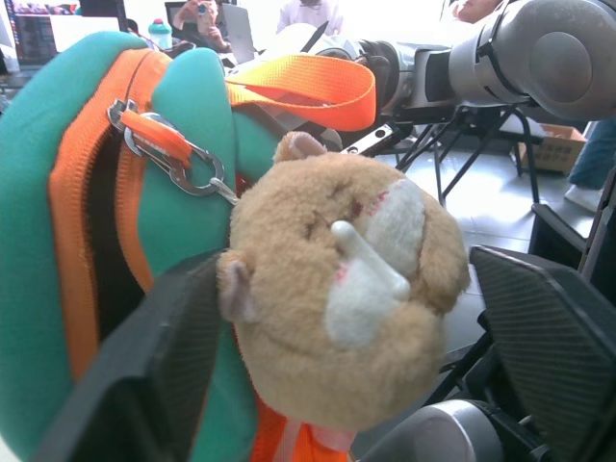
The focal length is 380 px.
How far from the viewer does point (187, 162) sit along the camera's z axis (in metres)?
0.116

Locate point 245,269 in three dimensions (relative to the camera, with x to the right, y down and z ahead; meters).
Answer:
(-0.015, 0.009, 0.089)

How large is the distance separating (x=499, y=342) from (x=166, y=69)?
13.8cm

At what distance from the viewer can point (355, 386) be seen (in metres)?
0.084

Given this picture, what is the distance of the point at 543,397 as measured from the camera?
0.075 metres

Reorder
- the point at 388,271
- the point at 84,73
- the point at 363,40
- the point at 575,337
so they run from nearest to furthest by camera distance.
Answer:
1. the point at 575,337
2. the point at 388,271
3. the point at 84,73
4. the point at 363,40

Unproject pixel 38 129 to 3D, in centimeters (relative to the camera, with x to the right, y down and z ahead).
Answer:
(-7.9, -3.0, 10.9)

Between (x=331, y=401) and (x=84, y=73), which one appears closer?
(x=331, y=401)

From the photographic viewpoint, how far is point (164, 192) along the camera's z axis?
4.46 inches

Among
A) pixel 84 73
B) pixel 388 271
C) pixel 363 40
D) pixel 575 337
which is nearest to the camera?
pixel 575 337

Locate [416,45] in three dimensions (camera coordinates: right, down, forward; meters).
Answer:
(0.088, -0.152, 0.307)

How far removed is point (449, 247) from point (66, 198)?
106 millimetres

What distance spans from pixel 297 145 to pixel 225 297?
0.054 m

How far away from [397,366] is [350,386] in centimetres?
1.1

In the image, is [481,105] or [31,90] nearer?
[31,90]

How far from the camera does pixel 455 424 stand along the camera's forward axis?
13.47 inches

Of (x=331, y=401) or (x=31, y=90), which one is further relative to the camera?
(x=31, y=90)

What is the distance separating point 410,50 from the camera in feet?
0.990

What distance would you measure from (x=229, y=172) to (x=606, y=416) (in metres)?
0.108

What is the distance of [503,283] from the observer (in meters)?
0.086

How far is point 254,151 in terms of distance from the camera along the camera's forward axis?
140 millimetres

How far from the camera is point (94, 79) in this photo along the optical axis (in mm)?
128
